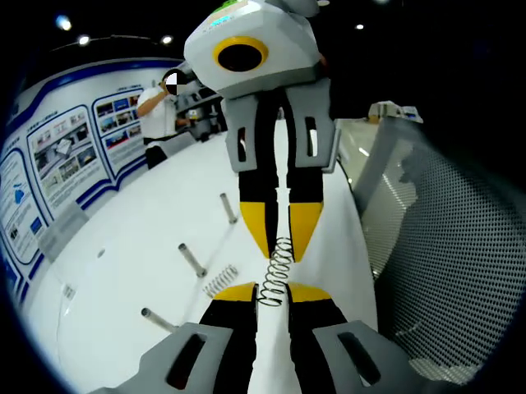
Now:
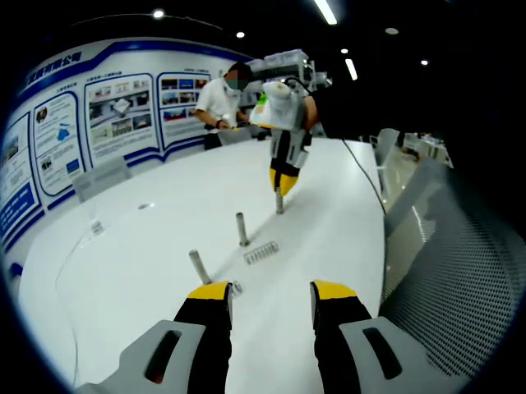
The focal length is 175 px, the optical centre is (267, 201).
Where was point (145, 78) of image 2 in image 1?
[80, 110]
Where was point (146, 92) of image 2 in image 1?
[84, 124]
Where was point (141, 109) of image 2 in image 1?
[83, 144]
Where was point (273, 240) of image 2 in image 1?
[230, 263]
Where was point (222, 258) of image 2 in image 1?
[183, 297]
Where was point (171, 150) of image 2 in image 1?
[122, 177]
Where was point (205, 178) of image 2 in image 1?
[152, 201]
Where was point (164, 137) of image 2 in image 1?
[112, 165]
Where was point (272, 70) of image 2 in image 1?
hidden
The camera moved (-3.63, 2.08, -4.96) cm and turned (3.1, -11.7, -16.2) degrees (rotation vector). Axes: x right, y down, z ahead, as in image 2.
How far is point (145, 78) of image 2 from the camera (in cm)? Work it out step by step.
In image 1: (80, 110)
Lens distortion: too large to triangulate
Estimated depth ≈ 133.5 cm
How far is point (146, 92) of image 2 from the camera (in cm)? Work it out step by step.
In image 1: (84, 124)
Lens distortion: too large to triangulate
Estimated depth ≈ 144.6 cm
